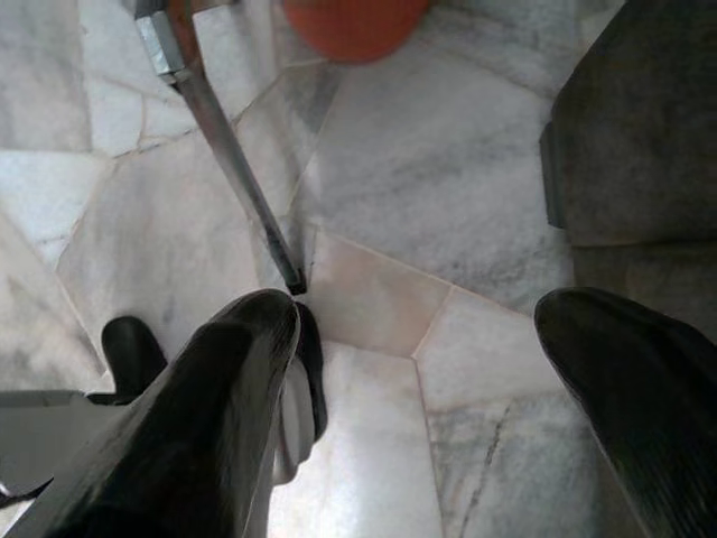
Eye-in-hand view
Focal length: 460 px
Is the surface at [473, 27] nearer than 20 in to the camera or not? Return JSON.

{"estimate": false}

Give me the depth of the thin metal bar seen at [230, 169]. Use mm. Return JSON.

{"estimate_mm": 408}

